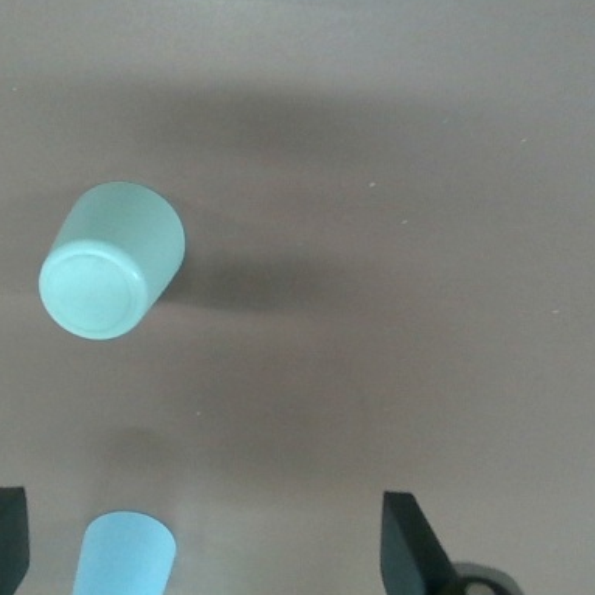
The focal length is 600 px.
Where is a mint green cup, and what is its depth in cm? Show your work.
Position in the image: (117, 252)
Opposite edges: (61, 228), (160, 294)
Span in pixels = sqrt((160 - 61)**2 + (294 - 228)**2) = 119 px
Physical span ~ 6.4 cm
Depth = focal length * physical span / span in pixels = 600 * 6.4 / 119 = 32.3 cm
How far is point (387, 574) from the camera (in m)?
0.139
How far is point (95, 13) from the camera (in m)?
0.329
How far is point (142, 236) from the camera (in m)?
0.326
